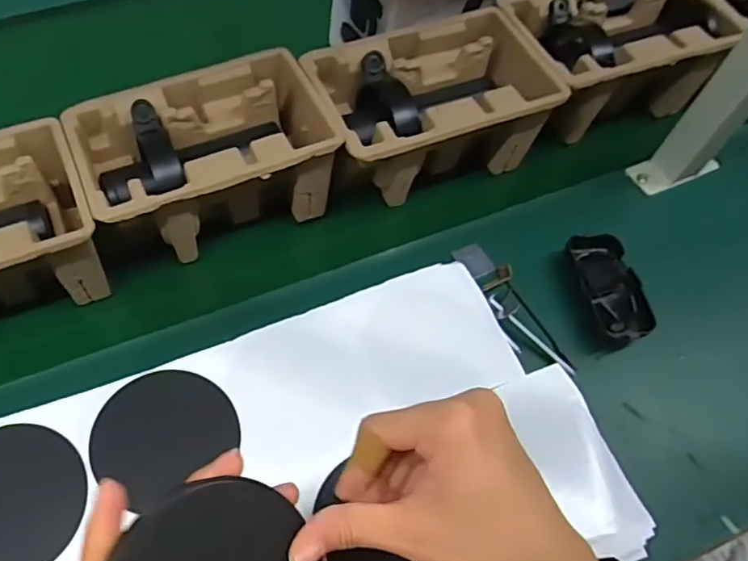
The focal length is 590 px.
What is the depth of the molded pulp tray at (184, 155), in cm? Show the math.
Edges: (86, 200), (335, 117)
Real span: about 25.2 cm
Span in the image = sqrt((335 - 86)^2 + (200 - 117)^2) = 262 px
Depth = focal length * real span / span in the image = 590 * 25.2 / 262 = 56.7 cm
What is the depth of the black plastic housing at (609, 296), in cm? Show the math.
Edges: (588, 235), (632, 341)
Real span: about 10.7 cm
Span in the image = sqrt((632 - 588)^2 + (341 - 235)^2) = 115 px
Depth = focal length * real span / span in the image = 590 * 10.7 / 115 = 54.9 cm
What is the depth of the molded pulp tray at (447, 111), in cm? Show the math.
Edges: (341, 163), (570, 90)
Real span: about 24.7 cm
Span in the image = sqrt((570 - 341)^2 + (163 - 90)^2) = 240 px
Depth = focal length * real span / span in the image = 590 * 24.7 / 240 = 60.7 cm
